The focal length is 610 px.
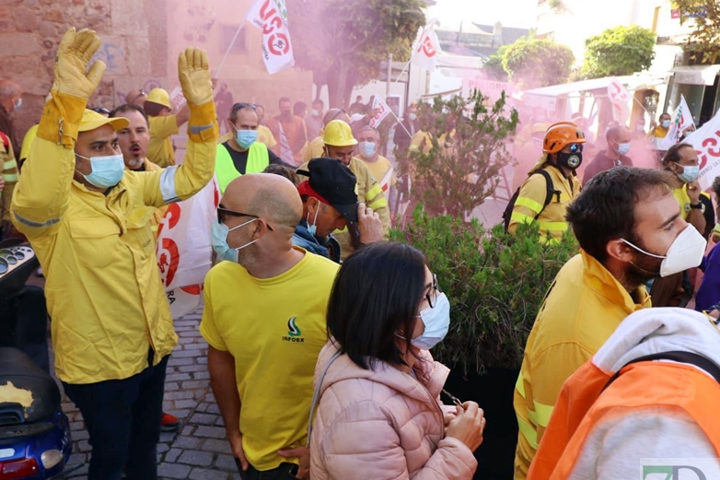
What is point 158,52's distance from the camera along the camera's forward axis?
1015cm

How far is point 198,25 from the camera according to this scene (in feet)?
56.5

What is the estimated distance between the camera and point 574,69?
36.1 meters

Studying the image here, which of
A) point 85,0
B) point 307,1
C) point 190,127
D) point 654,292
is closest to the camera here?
point 190,127

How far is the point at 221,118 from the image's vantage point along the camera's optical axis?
16.7 meters

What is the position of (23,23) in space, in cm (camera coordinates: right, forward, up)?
(-495, 901, 318)

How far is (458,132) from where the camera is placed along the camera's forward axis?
5.32m

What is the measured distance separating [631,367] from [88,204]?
2.31 m

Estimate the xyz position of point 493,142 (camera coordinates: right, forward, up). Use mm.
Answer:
(1154, 5252, 845)

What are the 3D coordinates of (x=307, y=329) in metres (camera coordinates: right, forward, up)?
(-0.19, 2.22, -0.33)

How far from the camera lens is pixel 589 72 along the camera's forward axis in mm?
29720

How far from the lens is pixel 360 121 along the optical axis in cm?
1077

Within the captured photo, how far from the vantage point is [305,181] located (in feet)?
10.7

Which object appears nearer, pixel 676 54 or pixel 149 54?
pixel 149 54

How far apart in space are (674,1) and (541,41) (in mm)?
25711

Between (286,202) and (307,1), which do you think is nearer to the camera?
(286,202)

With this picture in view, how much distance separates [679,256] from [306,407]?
57.4 inches

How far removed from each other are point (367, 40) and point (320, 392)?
65.4ft

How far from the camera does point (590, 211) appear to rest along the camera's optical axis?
7.24 ft

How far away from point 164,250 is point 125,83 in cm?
727

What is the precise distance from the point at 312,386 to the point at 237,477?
1.74 meters

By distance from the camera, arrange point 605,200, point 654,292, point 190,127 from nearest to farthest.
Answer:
point 605,200, point 190,127, point 654,292

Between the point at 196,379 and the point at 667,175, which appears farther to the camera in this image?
the point at 196,379
